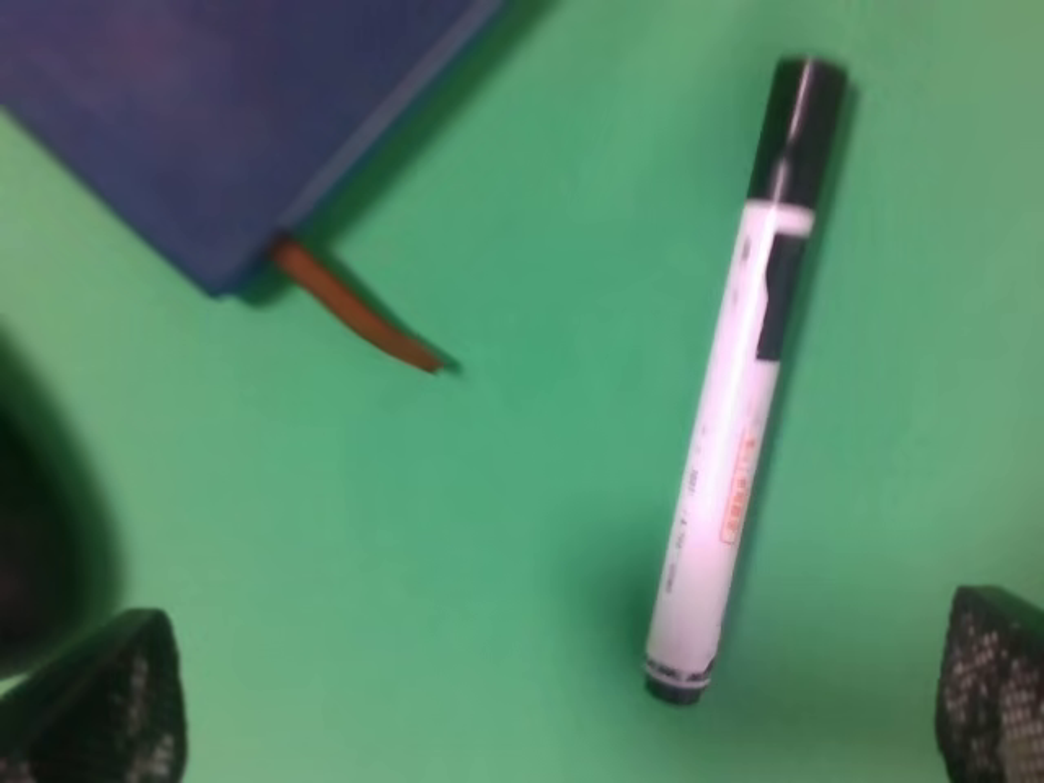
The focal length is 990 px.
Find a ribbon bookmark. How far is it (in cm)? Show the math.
Position in the image: (353, 310)
Opposite edges: (274, 244), (430, 372)
Apparent size = sqrt((430 - 274)**2 + (372 - 244)**2) = 202 px
True size ~ 4.5 cm
Depth = focal length * true size / apparent size = 990 * 4.5 / 202 = 22.1 cm
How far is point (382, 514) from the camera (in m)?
0.239
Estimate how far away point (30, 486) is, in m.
0.223
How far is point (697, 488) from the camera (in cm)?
22.9
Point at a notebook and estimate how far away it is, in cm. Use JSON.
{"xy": [212, 115], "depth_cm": 22.0}
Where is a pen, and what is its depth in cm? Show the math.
Position in the image: (734, 393)
Opposite edges: (669, 702), (815, 59)
Apparent size = sqrt((815 - 669)**2 + (702 - 59)**2) = 659 px
True size ~ 14.7 cm
Depth = focal length * true size / apparent size = 990 * 14.7 / 659 = 22.1 cm
